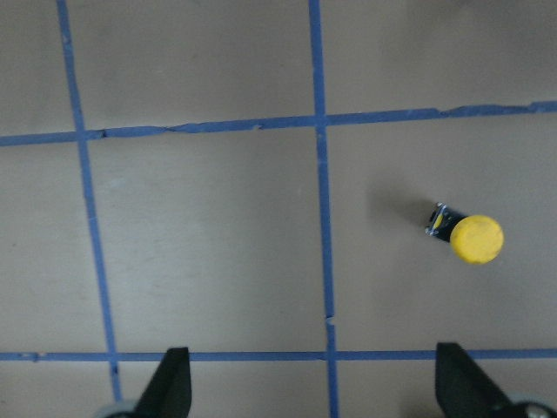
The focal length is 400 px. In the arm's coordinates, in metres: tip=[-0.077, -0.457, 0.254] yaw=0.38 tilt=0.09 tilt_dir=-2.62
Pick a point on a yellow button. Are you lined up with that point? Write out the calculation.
Yellow button: pixel (476, 237)
Spot straight below the gripper: (315, 239)
Gap right in the image: about 0.127 m
Gap up in the image: about 0.015 m
Image right, in the arm's axes = (cos(yaw), sin(yaw)) = (cos(0.38), sin(0.38)) = (0.929, 0.371)
Image up, in the arm's axes = (-sin(yaw), cos(yaw)) = (-0.371, 0.929)
Move = gap right * image right + gap up * image up = 0.127 * (0.929, 0.371) + 0.015 * (-0.371, 0.929) = (0.112, 0.061) m
Goal = tip + move = (-0.077, -0.457) + (0.112, 0.061) = (0.035, -0.396) m
Distance to move = sqrt(0.112^2 + 0.061^2) = 0.128 m
Lined up (within 0.02 m)? 0.128 >= 0.02, so no
